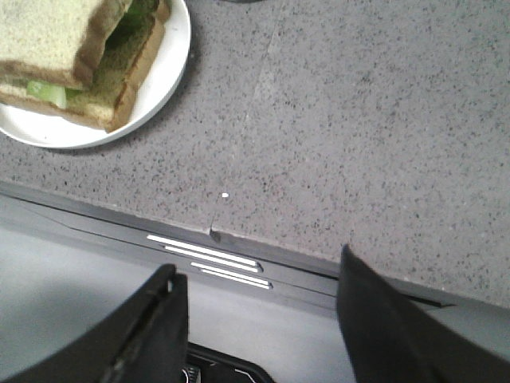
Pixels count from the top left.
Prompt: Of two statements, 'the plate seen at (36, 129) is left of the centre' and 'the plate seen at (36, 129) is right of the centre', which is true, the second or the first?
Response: the first

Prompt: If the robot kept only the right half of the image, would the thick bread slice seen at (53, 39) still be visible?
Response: no

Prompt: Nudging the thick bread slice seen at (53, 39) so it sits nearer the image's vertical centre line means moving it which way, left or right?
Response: right

